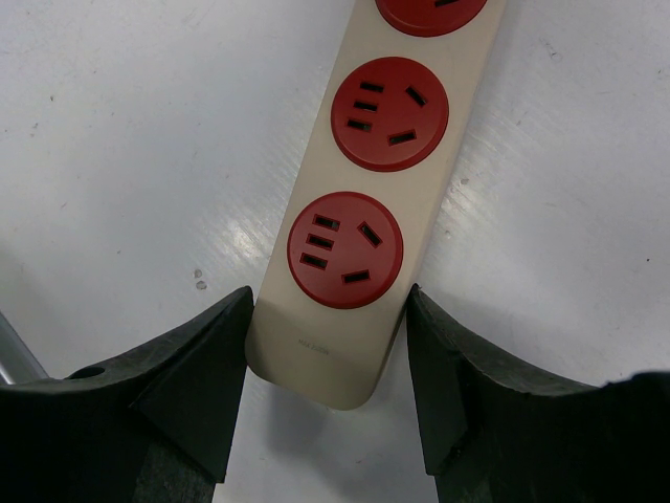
(1) In this photo, which way must the cream power strip at 392,121 travel vertically to reach the beige power strip at 317,350: up or down? Return JSON.
Solution: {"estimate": "down"}
(2) Does the gripper overshoot the cream power strip at 392,121 with its fingertips when it advances 0.01m in its pointing direction? Return JSON.
Solution: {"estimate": false}
(3) Which sideways move, left or right, gets the gripper away from the cream power strip at 392,121? Return JSON.
Solution: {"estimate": "left"}
